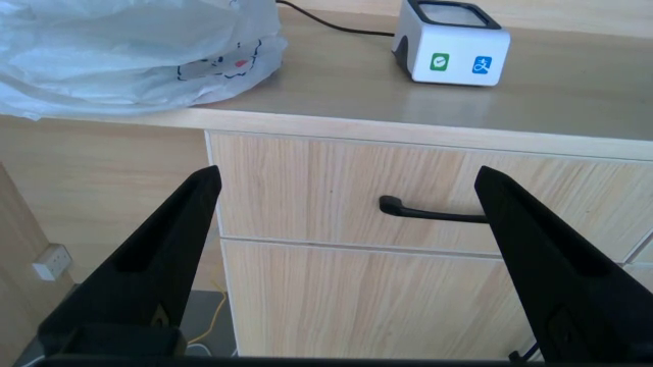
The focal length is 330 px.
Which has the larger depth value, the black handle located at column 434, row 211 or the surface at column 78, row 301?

black handle located at column 434, row 211

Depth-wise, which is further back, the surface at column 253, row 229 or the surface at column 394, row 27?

surface at column 394, row 27

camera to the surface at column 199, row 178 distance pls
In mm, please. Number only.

115

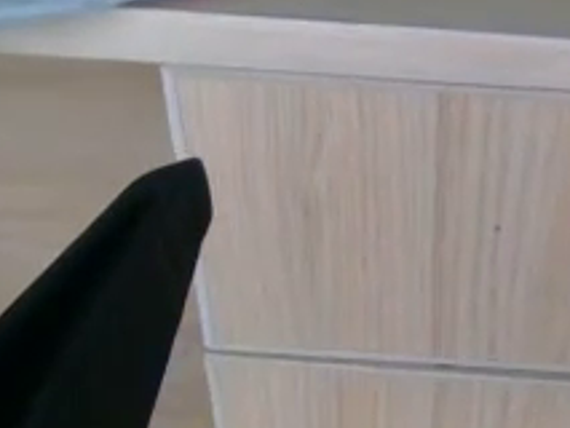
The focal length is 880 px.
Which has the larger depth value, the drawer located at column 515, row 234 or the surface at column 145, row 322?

drawer located at column 515, row 234

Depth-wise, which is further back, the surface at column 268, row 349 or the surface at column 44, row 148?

surface at column 44, row 148

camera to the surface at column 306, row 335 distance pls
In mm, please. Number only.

351

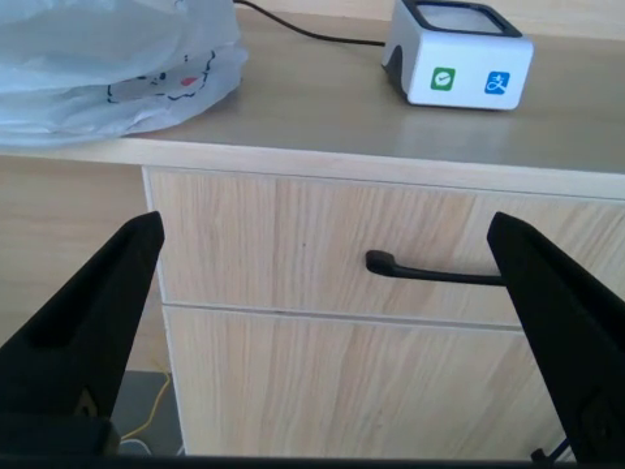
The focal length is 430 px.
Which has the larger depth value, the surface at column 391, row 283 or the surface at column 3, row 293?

surface at column 3, row 293

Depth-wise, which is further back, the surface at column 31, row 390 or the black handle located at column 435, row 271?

black handle located at column 435, row 271

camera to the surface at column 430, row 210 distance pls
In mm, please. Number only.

294

